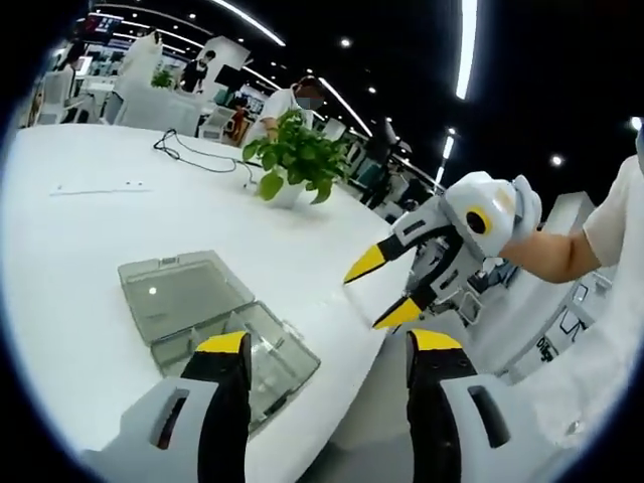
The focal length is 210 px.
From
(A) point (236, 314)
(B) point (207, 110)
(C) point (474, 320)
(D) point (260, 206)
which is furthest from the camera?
(B) point (207, 110)

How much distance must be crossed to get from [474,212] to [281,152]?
568mm

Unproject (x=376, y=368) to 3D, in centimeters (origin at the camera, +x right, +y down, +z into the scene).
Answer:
(8.8, 22.7, 31.8)

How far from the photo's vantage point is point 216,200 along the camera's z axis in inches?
19.25

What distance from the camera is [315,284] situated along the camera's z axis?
0.44 m

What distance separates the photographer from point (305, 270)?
0.47 m

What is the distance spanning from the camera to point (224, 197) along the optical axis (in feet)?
1.73

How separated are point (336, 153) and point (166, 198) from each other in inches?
19.50

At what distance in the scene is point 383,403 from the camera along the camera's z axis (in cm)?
22.7

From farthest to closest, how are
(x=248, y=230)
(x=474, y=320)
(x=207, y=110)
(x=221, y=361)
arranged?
(x=207, y=110) > (x=474, y=320) > (x=248, y=230) > (x=221, y=361)

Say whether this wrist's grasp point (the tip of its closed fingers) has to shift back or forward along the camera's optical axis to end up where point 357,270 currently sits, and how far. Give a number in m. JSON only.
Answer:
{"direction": "forward", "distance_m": 0.083}

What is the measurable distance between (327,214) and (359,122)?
509.0 cm

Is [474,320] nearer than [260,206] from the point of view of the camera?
No

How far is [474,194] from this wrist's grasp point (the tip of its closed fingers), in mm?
147

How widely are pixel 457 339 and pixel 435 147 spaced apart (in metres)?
5.16

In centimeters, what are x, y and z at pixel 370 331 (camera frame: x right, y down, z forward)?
(9.1, 18.9, 40.4)

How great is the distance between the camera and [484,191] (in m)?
0.13

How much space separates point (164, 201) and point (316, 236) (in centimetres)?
44.5

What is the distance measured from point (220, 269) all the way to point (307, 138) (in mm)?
482

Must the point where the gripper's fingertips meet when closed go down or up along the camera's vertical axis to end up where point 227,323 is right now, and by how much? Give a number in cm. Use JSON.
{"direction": "down", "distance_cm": 4.1}

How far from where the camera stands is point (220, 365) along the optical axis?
0.07 m

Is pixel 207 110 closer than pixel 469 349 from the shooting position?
No

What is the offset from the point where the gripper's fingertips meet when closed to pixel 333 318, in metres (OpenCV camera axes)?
(0.009, 0.088, 0.265)

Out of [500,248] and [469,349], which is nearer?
[500,248]

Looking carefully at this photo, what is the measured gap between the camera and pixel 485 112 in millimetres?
2154

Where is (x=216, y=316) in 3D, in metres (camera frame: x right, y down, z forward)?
(-0.119, 0.083, 0.198)

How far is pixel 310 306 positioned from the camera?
1.231ft
